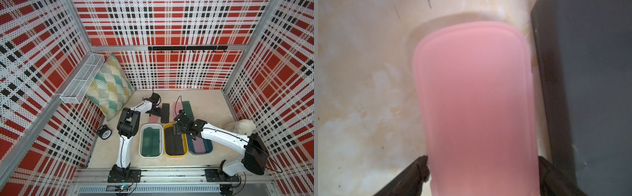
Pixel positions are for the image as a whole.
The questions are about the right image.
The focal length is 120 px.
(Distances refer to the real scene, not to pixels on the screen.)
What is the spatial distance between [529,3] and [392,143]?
14.6 cm

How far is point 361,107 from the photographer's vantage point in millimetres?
99

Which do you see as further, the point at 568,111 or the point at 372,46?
the point at 372,46

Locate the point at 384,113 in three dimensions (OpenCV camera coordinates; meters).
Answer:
(-0.073, 0.012, 0.098)

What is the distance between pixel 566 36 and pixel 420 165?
4.78 inches

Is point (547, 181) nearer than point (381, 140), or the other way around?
point (547, 181)

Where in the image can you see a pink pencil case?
[472, 95]

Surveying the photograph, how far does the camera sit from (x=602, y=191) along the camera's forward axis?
0.07m

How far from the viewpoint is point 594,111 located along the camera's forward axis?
0.06 m

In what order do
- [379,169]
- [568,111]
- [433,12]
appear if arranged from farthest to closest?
1. [379,169]
2. [433,12]
3. [568,111]

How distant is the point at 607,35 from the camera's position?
0.06 m

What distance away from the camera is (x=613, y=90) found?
0.06 m

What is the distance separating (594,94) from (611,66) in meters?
0.02

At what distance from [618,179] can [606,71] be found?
0.06 meters

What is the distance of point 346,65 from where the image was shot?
0.10 m

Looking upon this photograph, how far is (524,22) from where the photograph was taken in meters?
0.08

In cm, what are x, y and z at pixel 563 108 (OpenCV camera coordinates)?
(5.2, 0.6, 6.6)

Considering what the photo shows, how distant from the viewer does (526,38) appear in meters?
0.08
